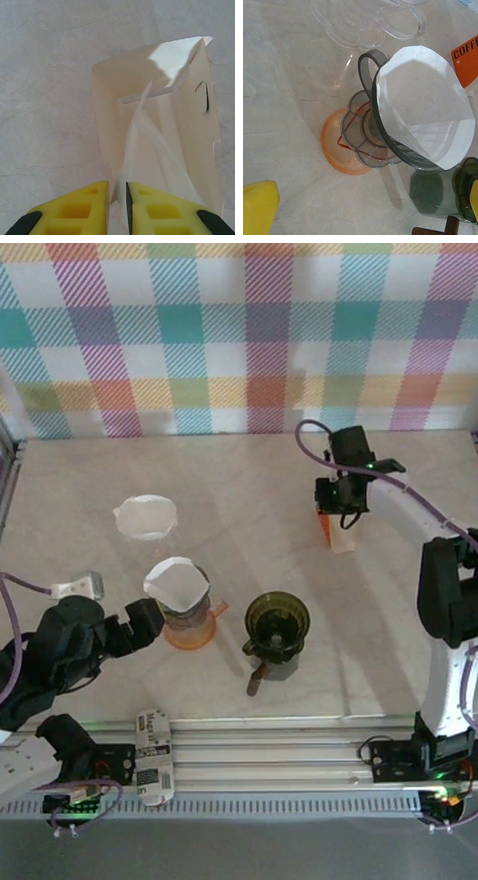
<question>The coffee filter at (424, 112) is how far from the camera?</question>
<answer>~19.8 cm</answer>
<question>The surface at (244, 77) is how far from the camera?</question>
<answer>~26.1 cm</answer>
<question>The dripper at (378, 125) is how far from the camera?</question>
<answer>~14.2 cm</answer>
